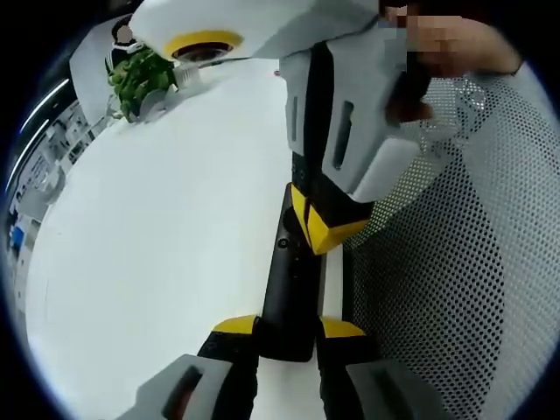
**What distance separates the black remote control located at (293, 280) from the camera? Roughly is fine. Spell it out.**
one hundred thirty millimetres

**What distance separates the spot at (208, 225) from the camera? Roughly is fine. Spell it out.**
one hundred seventy millimetres

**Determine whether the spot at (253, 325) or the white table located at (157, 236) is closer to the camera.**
the spot at (253, 325)

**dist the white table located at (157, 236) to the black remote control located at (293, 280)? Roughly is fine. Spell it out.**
one hundred fifty-two millimetres

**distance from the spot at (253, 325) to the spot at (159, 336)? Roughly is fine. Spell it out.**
one hundred nine millimetres

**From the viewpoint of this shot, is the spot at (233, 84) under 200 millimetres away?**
nope

